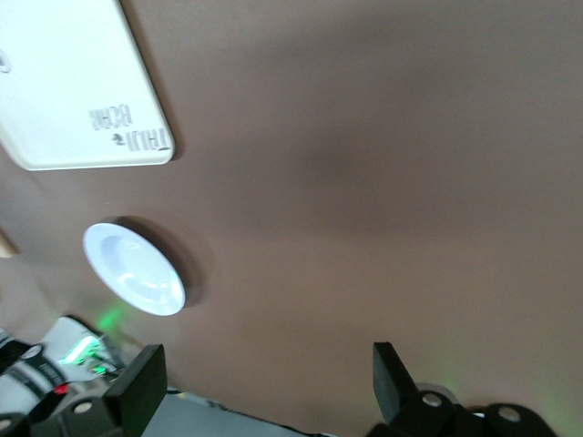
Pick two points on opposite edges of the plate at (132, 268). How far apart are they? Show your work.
Actual size ≈ 21.7 cm
Edges: (88, 227), (179, 309)
Size in the image = sqrt((179 - 88)^2 + (309 - 227)^2) = 122 px
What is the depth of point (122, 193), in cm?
58.7
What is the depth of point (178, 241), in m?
0.60
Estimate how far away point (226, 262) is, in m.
0.58
